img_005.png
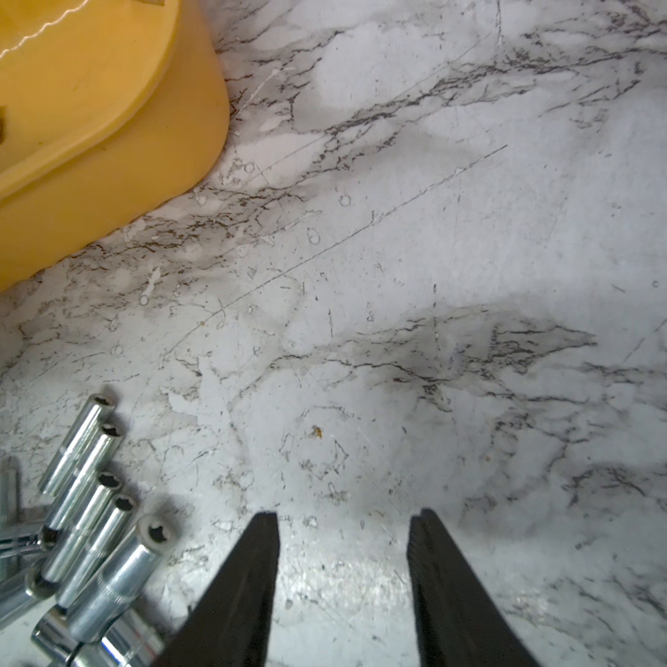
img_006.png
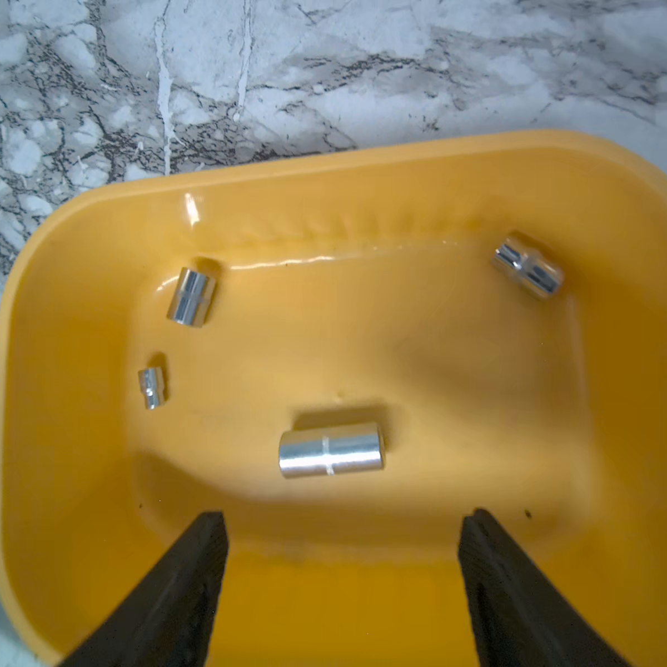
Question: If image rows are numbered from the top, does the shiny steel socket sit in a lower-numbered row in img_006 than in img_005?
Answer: yes

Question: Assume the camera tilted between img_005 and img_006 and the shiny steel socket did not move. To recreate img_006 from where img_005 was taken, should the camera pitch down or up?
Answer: down

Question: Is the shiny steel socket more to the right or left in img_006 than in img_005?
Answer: right

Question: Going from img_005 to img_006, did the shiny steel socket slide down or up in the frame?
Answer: up

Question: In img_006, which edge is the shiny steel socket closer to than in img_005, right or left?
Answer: right

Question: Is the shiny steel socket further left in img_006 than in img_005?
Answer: no

